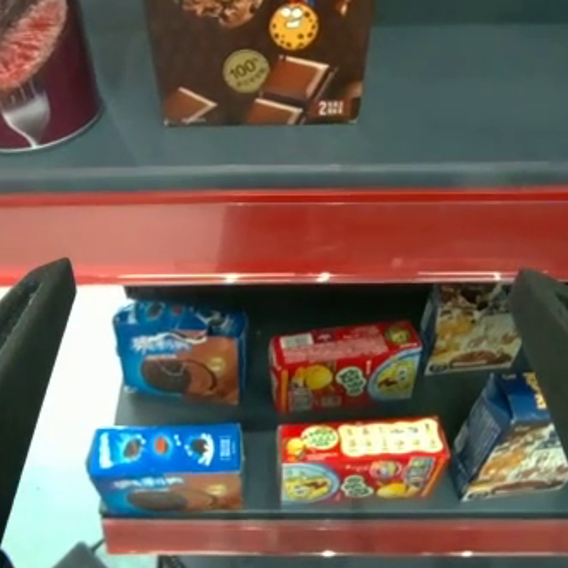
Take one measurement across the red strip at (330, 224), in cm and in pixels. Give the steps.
Physical span ~ 3.9 cm
Opposite edges: (330, 190), (331, 281)
Span in the image = sqrt((331 - 330)**2 + (281 - 190)**2) = 91 px
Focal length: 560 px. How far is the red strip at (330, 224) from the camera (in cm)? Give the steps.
Depth = focal length * physical span / span in the image = 560 * 3.9 / 91 = 24.0 cm
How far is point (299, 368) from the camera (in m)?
0.560
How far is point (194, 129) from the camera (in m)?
0.250
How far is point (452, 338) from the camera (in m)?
0.590
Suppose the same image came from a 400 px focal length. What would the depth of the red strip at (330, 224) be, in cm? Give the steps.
Depth = focal length * physical span / span in the image = 400 * 3.9 / 91 = 17.1 cm
